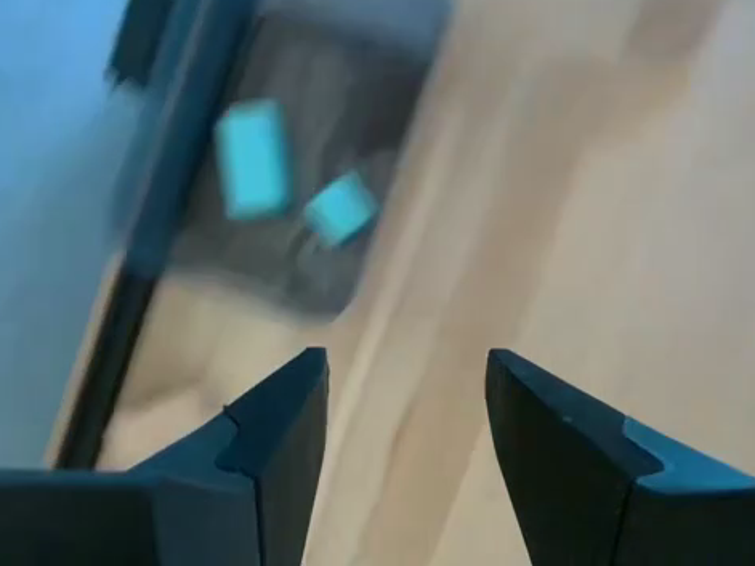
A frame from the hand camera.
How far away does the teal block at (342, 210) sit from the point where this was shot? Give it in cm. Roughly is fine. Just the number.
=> 32
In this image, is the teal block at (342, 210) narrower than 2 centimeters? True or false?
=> False
